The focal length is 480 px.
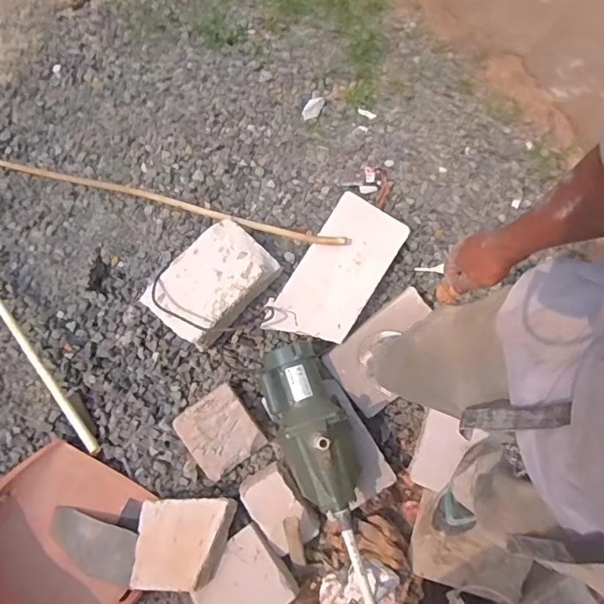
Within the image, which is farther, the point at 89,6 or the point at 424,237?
the point at 89,6

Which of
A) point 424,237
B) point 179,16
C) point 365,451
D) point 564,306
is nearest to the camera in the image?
point 564,306

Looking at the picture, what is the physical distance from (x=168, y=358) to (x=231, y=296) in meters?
0.246

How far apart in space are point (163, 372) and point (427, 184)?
0.857 metres

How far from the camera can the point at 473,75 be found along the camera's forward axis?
150.6 cm

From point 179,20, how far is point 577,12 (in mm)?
1296

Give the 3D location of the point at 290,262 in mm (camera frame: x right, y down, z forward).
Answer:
(-30, -102, 1257)

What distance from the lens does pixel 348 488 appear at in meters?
1.021

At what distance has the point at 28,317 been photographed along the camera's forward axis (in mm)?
1222

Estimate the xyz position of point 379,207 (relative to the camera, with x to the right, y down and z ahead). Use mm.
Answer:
(205, -252, 1283)

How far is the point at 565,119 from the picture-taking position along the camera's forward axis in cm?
143.1

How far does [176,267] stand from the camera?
1178 millimetres

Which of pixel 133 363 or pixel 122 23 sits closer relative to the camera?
pixel 133 363

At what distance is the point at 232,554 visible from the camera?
1119 mm

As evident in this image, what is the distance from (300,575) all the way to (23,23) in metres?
1.856

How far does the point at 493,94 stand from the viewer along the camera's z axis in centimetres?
148.5

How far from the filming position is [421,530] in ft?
3.734

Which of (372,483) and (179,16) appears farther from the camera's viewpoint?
(179,16)

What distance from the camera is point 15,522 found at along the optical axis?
1183mm

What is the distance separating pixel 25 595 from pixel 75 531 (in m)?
0.153

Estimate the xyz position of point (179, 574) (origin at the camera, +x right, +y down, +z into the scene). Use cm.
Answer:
(-27.4, 61.1, 108.2)

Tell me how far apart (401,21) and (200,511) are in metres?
1.573

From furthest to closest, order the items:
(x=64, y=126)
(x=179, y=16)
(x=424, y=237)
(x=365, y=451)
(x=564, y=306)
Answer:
(x=179, y=16) → (x=64, y=126) → (x=424, y=237) → (x=365, y=451) → (x=564, y=306)
